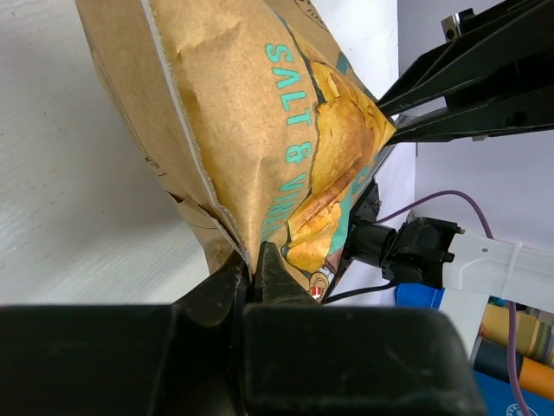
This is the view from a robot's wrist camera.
Comparing the spot at pixel (316, 172) with the spot at pixel (260, 138), the nearer to the camera is the spot at pixel (260, 138).
Seen from the camera, the spot at pixel (67, 94) lies at a depth of 17.8 cm.
The distance separating the spot at pixel (177, 250) and the spot at pixel (248, 259) is roughly 16.2 cm.
